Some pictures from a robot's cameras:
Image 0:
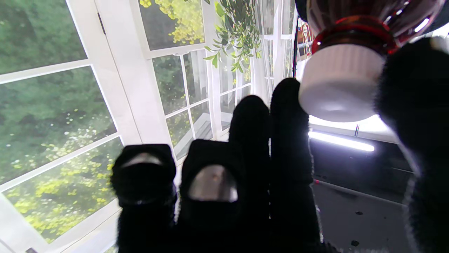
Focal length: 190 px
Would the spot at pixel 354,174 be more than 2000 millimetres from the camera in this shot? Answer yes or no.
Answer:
Yes
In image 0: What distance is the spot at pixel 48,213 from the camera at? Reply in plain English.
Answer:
Roughly 391 millimetres from the viewpoint.
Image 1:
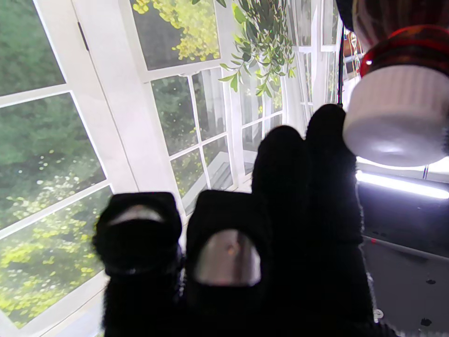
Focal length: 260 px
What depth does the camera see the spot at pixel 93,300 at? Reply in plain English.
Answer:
It's roughly 539 millimetres from the lens.
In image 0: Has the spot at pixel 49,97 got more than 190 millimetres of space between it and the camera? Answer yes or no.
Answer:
Yes
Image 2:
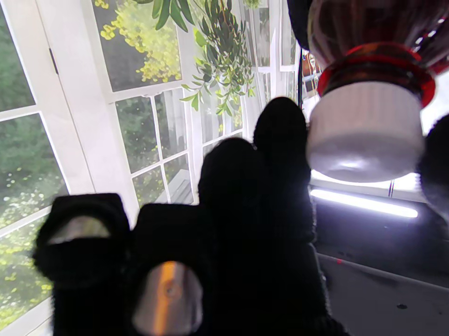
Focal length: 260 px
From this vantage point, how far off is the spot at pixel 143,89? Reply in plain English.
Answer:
534 millimetres from the camera.
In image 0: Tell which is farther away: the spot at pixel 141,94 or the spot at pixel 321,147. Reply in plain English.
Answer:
That's the spot at pixel 321,147.
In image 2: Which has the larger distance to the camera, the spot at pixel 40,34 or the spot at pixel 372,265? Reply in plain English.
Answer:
I think the spot at pixel 372,265.
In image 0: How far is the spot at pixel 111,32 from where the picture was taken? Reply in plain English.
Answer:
Somewhere near 391 millimetres.
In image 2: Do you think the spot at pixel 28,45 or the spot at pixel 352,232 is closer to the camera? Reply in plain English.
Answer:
That's the spot at pixel 28,45.
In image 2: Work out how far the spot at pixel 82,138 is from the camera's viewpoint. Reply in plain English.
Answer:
Close to 446 millimetres.
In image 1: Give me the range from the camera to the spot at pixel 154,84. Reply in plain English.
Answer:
507 millimetres, roughly.
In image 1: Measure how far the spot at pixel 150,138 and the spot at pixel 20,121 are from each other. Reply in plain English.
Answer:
Looks like 204 millimetres.
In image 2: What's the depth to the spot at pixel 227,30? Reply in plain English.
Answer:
Somewhere near 762 millimetres.
